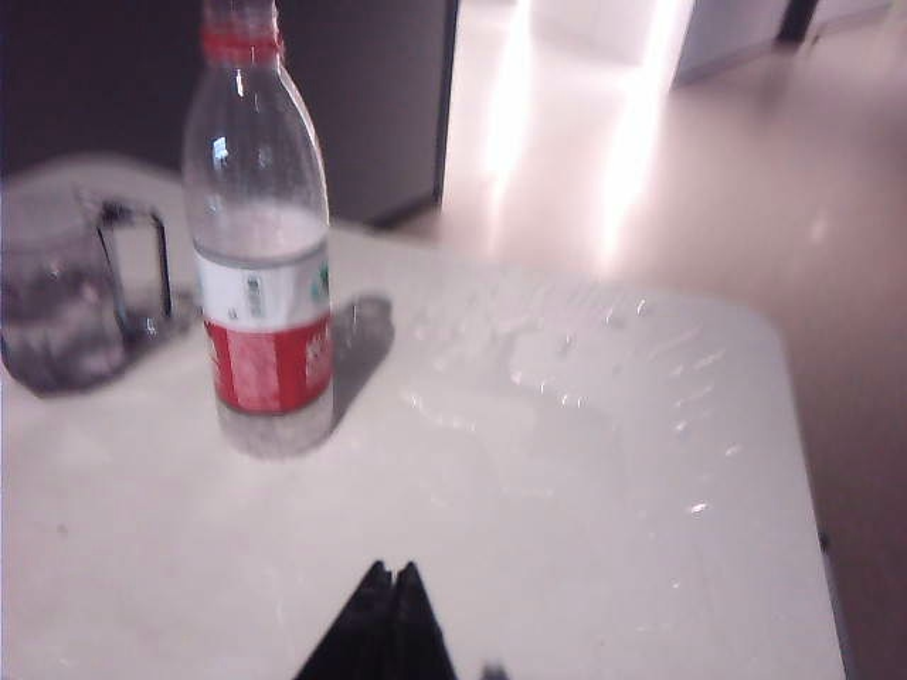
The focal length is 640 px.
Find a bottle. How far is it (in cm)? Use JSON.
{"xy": [262, 284], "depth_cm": 30.0}
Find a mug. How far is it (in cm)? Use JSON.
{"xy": [64, 298], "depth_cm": 36.2}
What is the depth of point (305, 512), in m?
0.343
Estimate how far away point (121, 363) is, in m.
0.416
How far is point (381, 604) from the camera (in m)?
0.087
